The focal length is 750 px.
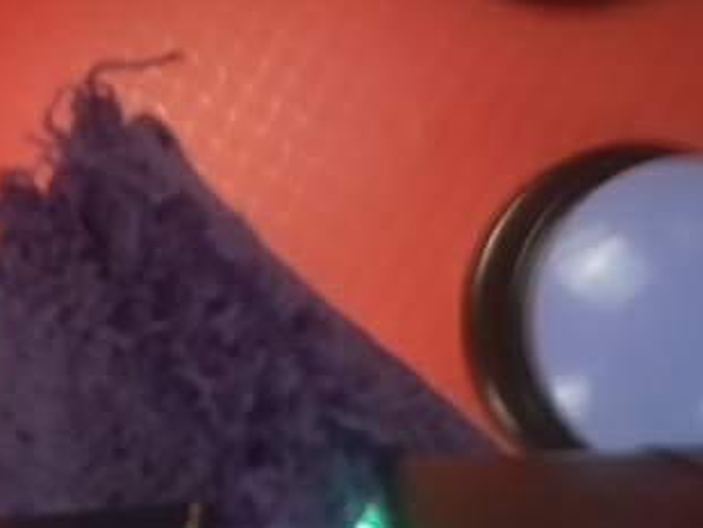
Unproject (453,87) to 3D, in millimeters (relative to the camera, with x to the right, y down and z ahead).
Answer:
(27, -46, 198)

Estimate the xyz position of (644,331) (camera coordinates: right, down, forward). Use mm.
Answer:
(64, 15, 166)

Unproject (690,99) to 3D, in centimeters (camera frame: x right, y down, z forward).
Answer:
(9.0, -4.4, 20.2)

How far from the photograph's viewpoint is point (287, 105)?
195mm

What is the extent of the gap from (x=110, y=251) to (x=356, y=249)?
0.202ft

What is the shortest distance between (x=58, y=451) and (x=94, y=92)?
9.2 cm

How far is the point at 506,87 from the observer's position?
0.199 metres

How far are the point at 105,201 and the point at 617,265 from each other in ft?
0.398

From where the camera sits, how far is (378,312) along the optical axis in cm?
19.2

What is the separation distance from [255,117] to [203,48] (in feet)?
0.075

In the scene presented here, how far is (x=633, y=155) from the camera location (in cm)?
17.6

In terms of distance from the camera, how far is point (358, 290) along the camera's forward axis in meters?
0.192

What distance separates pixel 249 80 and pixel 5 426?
0.352 ft

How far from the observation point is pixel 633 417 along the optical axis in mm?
165

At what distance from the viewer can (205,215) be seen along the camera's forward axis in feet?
0.610

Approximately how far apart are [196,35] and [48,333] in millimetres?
86

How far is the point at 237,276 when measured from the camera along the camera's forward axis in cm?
18.0

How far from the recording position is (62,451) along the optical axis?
177 millimetres
